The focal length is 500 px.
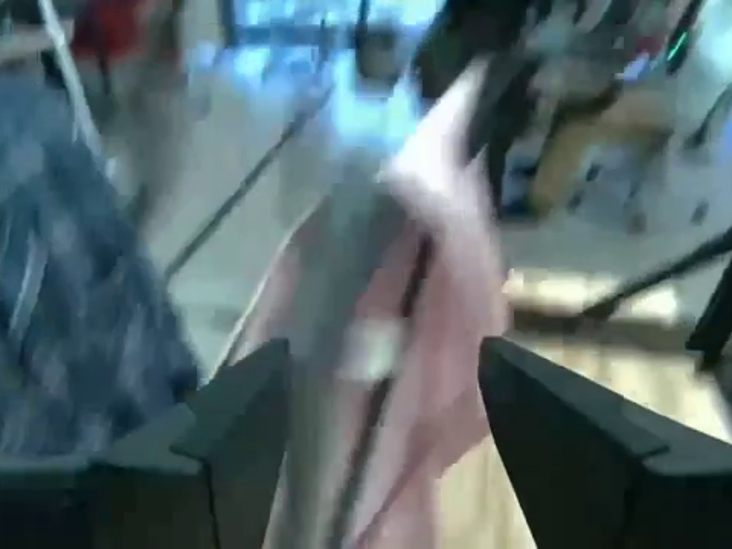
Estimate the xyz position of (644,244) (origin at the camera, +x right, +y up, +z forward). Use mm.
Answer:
(1327, 142, 2399)

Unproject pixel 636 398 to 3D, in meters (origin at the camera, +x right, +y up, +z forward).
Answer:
(0.389, -0.180, 0.721)

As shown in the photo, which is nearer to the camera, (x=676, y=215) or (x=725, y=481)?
(x=725, y=481)

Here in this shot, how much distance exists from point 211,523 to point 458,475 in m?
0.62

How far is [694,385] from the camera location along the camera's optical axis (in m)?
0.74

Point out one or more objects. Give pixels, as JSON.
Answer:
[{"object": "thin dark hanger wire", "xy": [382, 404]}]

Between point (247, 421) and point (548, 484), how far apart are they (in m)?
0.05

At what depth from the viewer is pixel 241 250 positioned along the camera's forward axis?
2.45m

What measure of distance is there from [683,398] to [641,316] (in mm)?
154

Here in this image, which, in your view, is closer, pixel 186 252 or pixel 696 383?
pixel 696 383

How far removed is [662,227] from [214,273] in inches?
87.55

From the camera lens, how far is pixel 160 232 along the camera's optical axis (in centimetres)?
258.8

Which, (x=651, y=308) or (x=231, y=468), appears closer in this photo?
(x=231, y=468)

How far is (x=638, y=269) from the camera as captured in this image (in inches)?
88.66

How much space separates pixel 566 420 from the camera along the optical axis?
0.246ft

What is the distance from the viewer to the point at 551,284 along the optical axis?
2.881ft

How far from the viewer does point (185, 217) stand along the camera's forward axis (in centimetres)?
269.3

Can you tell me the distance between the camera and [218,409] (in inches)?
2.74
